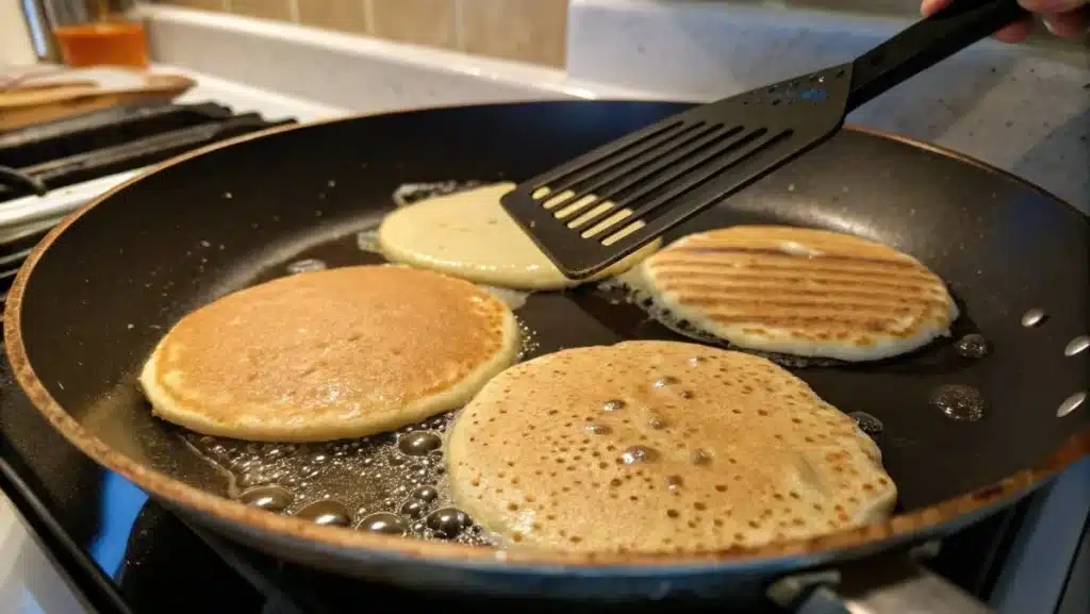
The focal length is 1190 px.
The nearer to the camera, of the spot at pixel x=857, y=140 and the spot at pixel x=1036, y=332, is the spot at pixel x=1036, y=332.
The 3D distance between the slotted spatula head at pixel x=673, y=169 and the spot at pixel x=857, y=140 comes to nine centimetres.
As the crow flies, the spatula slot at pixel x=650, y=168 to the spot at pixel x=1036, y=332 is twelve centimetres.
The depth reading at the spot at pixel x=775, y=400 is thirty-two centimetres.
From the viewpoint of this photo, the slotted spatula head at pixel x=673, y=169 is thirty-seven centimetres away.
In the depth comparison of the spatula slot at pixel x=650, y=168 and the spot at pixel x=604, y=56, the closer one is the spatula slot at pixel x=650, y=168.
